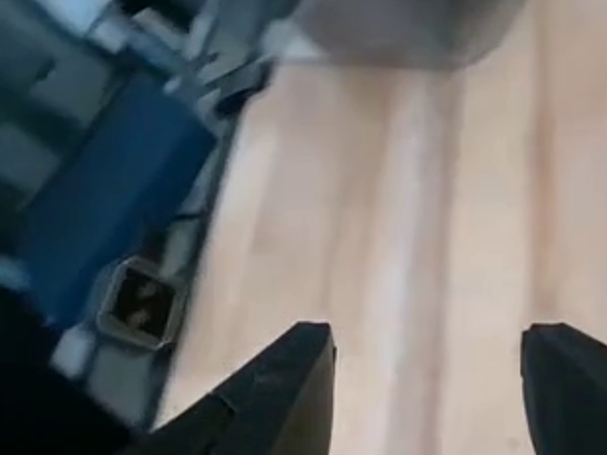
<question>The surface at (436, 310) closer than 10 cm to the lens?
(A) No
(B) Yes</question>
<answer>(A)</answer>
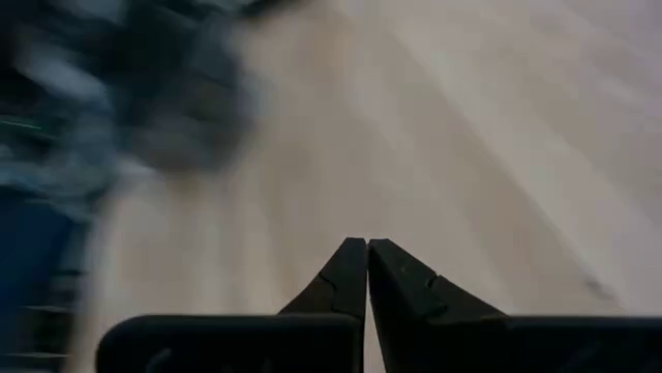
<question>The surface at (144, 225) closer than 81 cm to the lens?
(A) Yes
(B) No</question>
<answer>(A)</answer>
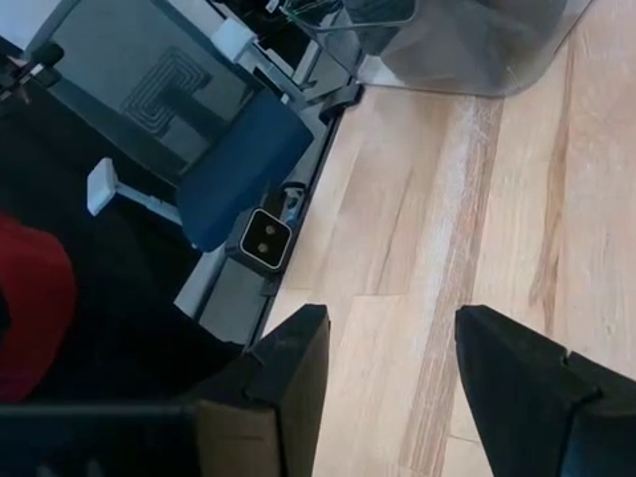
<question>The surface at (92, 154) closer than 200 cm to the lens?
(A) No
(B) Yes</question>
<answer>(B)</answer>
